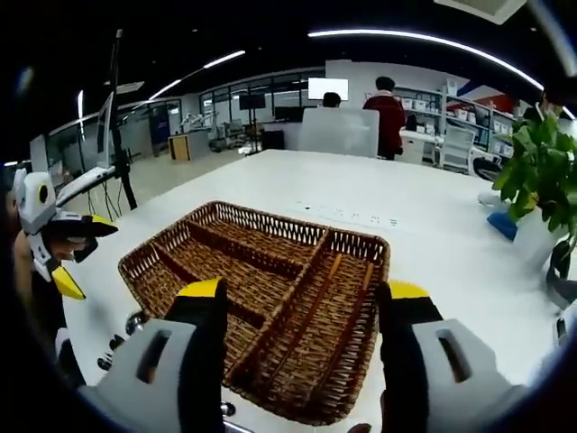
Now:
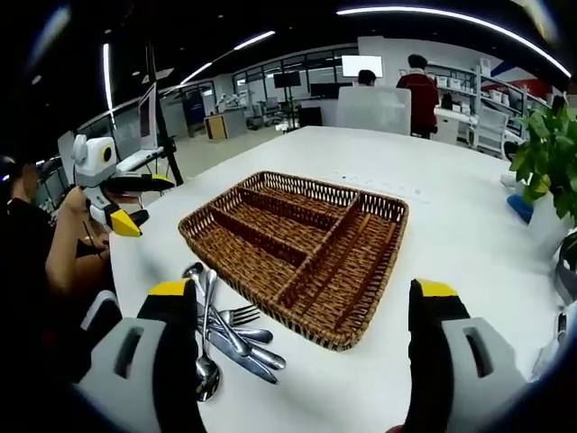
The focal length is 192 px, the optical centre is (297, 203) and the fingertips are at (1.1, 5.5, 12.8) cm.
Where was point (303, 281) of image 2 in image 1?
[263, 347]
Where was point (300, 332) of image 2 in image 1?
[267, 407]
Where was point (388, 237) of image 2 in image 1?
[365, 282]
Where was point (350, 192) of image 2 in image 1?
[316, 229]
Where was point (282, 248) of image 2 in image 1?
[233, 305]
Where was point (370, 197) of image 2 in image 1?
[340, 234]
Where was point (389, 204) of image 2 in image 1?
[365, 242]
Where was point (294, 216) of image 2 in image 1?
[249, 258]
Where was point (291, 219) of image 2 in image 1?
[246, 263]
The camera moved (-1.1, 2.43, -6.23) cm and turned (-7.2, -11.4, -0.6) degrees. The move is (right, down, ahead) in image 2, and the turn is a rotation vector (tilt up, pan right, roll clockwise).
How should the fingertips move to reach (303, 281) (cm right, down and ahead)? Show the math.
Match in image 1: (263, 347)
Lens distortion: too large to triangulate
Depth by eye ~ 23.0 cm
Right of the camera ~ 0.7 cm
Down from the camera ~ 10.0 cm
Offset = (right, down, depth) - fingertips = (0.7, 10.0, 23.0) - (1.1, 5.5, 12.8) = (-0.4, 4.5, 10.2) cm
Between the fingers? no
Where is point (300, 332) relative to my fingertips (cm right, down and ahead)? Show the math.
Match in image 1: (267, 407)
Lens distortion: too large to triangulate
Depth by eye ~ 18.2 cm
Right of the camera ~ 0.3 cm
Down from the camera ~ 14.7 cm
Offset = (right, down, depth) - fingertips = (0.3, 14.7, 18.2) - (1.1, 5.5, 12.8) = (-0.8, 9.2, 5.4) cm
Between the fingers? no
